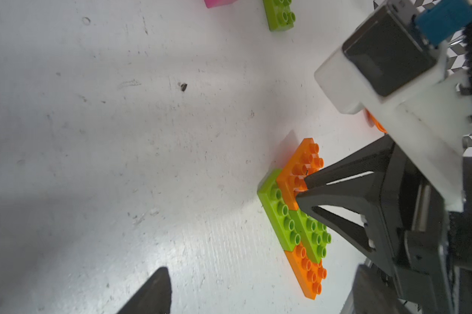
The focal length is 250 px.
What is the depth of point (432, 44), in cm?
10.2
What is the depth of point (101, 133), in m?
0.12
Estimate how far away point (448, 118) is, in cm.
11.5
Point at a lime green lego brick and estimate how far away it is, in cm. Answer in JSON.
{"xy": [270, 192], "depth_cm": 20.6}
